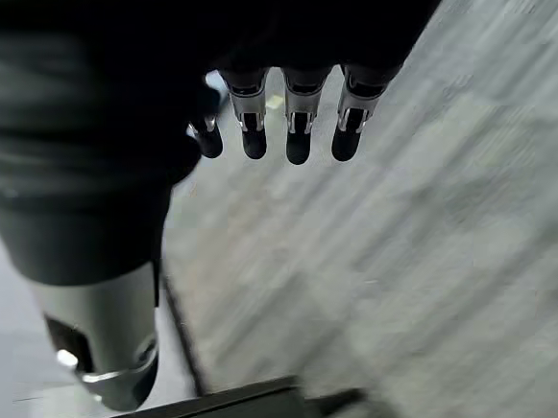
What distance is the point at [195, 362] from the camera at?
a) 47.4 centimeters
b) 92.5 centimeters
b
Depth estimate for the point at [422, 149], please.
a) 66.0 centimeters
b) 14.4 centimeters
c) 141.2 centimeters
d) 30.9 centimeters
a
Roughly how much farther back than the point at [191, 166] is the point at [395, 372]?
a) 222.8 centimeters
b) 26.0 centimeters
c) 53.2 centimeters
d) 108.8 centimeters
c
